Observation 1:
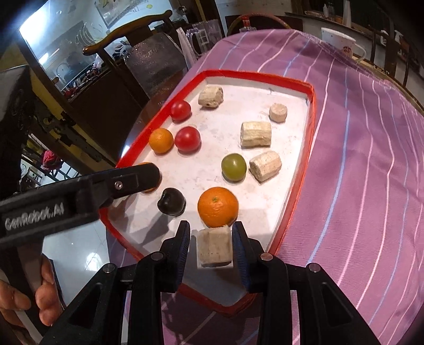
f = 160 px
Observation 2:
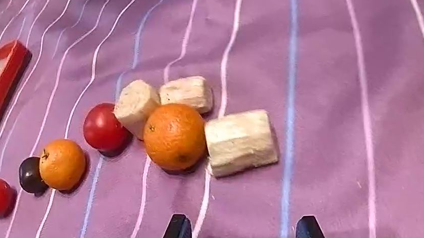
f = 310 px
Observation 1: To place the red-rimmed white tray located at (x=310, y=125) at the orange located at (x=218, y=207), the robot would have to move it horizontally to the left in the image.
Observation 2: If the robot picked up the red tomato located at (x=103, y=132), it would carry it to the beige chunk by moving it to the right in the frame.
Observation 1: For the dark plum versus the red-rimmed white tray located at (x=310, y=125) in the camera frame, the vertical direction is down.
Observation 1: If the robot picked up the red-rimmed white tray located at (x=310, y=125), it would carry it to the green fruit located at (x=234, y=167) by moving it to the left in the frame.
